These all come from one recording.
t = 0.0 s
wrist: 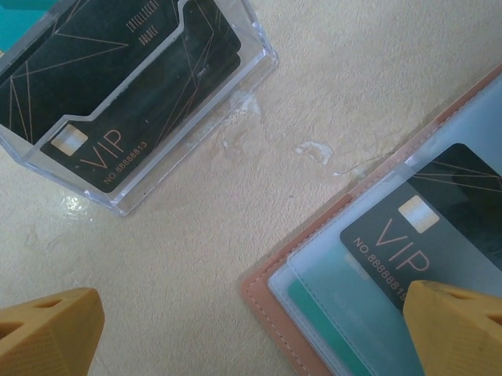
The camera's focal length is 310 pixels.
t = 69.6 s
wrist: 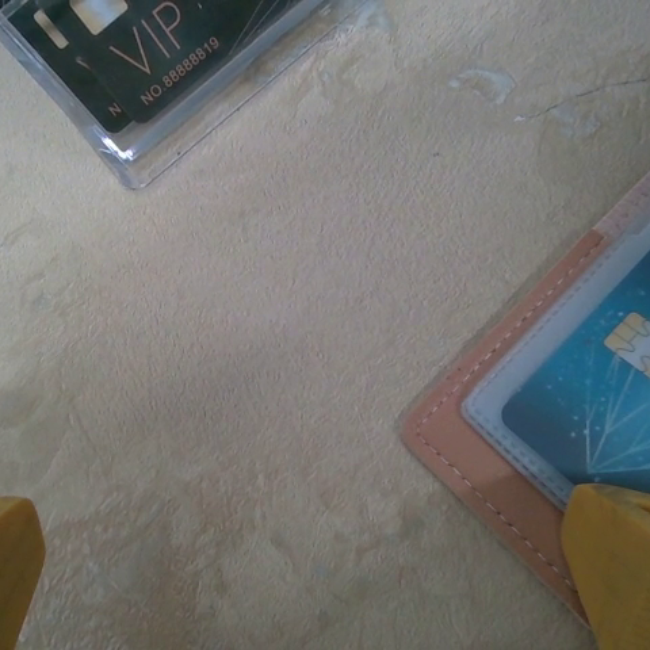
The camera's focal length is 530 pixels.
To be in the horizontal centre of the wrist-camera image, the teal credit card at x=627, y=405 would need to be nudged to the left.
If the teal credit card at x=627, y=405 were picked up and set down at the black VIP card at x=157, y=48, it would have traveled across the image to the left.
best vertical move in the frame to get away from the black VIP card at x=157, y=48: down
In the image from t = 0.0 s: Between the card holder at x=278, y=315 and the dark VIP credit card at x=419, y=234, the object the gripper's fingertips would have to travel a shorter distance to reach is the card holder.
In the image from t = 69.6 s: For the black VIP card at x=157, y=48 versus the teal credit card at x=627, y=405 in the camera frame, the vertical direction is up.
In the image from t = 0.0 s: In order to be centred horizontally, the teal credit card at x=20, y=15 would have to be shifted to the right.
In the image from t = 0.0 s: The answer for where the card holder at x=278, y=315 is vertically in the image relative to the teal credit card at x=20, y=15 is down.
